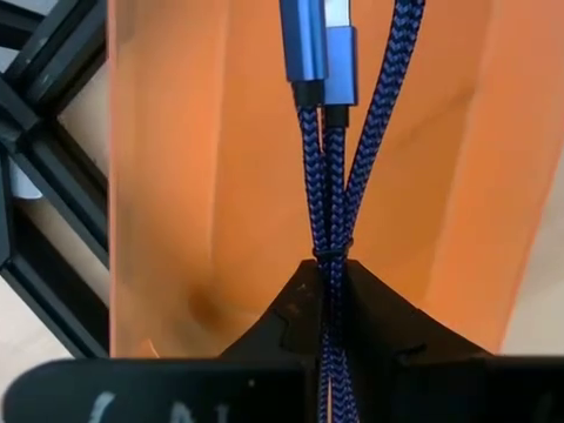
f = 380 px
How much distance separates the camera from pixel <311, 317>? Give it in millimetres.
70
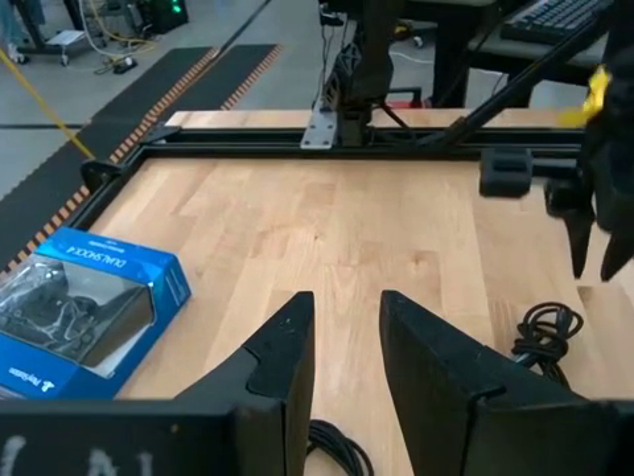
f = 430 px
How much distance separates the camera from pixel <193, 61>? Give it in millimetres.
3788
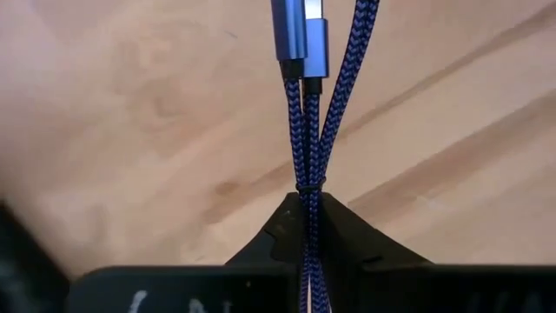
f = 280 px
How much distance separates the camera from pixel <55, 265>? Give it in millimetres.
223
